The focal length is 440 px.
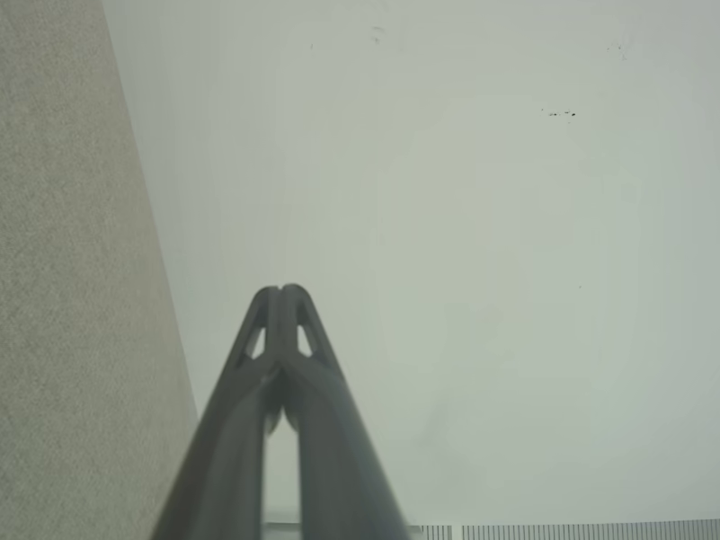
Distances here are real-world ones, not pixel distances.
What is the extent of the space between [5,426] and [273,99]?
47.6cm

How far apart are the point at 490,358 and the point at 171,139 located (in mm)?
684

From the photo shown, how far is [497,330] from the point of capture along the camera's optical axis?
83.6cm

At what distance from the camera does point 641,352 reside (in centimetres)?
90.3

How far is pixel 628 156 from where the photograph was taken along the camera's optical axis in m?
0.660

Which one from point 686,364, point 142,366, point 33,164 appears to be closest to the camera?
point 33,164

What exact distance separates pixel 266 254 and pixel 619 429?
889 millimetres

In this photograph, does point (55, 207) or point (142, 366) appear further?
point (142, 366)

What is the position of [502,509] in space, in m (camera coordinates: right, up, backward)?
(0.352, -0.597, -1.141)

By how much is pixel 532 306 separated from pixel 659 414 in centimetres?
47.9

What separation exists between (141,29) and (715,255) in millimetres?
926

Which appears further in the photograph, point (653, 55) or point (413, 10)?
point (653, 55)

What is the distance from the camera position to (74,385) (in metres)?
0.236

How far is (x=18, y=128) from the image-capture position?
0.188 meters

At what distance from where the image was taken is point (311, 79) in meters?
0.544

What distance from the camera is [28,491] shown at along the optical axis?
19.6cm

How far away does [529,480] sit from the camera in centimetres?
108.0

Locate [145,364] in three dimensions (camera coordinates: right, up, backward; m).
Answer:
(-0.177, -0.078, -0.343)

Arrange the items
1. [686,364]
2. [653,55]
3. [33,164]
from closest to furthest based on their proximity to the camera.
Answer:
[33,164], [653,55], [686,364]

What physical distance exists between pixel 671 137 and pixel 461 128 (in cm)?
29.6

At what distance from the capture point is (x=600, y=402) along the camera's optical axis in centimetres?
98.4

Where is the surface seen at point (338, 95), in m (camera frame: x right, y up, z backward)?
(-0.029, 0.223, -0.560)
